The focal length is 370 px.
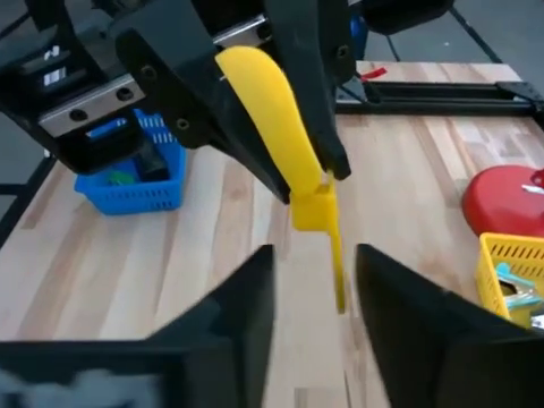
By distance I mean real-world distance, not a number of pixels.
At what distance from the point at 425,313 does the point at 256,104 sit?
5.8 centimetres

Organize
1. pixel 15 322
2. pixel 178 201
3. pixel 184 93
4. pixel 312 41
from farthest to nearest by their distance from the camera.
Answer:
pixel 178 201 → pixel 15 322 → pixel 184 93 → pixel 312 41

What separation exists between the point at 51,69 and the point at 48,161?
429 mm

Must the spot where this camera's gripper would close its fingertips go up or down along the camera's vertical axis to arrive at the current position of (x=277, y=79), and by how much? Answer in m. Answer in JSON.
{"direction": "up", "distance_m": 0.046}

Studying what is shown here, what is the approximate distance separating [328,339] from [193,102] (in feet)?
0.885

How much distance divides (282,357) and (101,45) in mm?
280

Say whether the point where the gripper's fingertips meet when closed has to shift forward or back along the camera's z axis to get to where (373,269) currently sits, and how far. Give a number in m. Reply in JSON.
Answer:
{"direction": "back", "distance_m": 0.020}

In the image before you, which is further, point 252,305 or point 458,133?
point 458,133

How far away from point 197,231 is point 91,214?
0.132 m

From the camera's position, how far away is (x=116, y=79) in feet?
0.487

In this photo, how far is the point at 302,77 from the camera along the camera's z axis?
102 millimetres

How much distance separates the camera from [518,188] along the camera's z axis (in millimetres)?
432

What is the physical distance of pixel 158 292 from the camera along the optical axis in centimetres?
37.4

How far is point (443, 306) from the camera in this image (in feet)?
0.223

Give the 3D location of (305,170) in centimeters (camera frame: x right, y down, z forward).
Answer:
(0.9, -0.8, 9.3)

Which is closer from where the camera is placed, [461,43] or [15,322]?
[15,322]

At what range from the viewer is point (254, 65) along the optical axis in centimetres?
8.4

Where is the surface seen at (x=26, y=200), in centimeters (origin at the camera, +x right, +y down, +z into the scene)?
(-30.1, -0.5, 46.3)

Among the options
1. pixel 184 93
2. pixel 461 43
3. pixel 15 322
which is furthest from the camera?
pixel 461 43

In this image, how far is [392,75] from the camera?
66.4cm

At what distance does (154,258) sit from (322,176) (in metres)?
0.343

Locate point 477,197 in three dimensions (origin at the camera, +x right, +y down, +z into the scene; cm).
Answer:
(24.5, -0.8, 42.5)

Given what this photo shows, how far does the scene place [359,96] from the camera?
586 mm

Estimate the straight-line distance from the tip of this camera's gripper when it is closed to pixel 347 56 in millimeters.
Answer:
89

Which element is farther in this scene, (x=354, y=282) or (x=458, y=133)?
(x=458, y=133)

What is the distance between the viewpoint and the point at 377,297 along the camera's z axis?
0.281ft

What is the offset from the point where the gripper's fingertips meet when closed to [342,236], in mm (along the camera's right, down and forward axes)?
(66, 19, 312)
